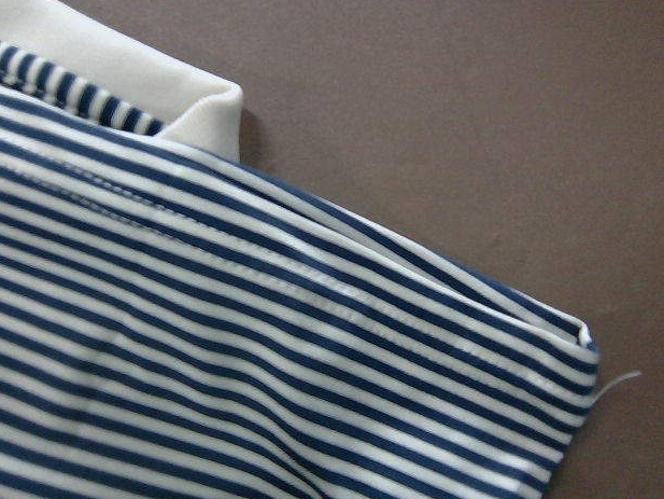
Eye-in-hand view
Q: Pick the farther one: the spot at pixel (x=407, y=458) or the spot at pixel (x=580, y=70). Return JSON.
A: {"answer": "spot at pixel (x=580, y=70)"}
Q: Can you measure the spot at pixel (x=580, y=70) to the spot at pixel (x=407, y=458)? Measure in inches. Return JSON.
A: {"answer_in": 5.1}
Q: Give me the depth of the spot at pixel (x=580, y=302). Measure in inches. Return JSON.
A: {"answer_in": 5.9}
Q: For this image, determine the depth of the spot at pixel (x=500, y=468). Measure in inches. Return JSON.
A: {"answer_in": 5.4}
Q: From the spot at pixel (x=647, y=474), how far is the spot at pixel (x=580, y=302)? Measure in inches. Return JSON.
A: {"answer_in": 2.1}
Q: Looking at this photo, what's the depth of the spot at pixel (x=226, y=271)? Measure in inches. Return JSON.
A: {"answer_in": 5.4}
Q: What's the range from the camera to the spot at pixel (x=647, y=474)? Measure in inches. Return JSON.
A: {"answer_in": 5.7}
Q: What's the spatial distance between the spot at pixel (x=500, y=468) and the spot at pixel (x=226, y=271)? Measure in inches. Return JSON.
A: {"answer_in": 3.7}
